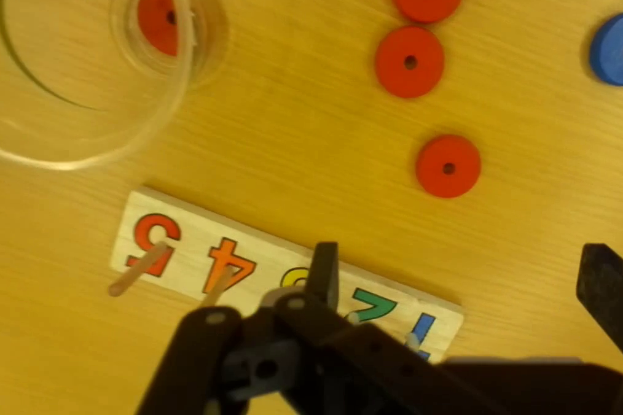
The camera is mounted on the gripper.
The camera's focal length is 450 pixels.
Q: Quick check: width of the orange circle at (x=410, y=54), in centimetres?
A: 3.6 cm
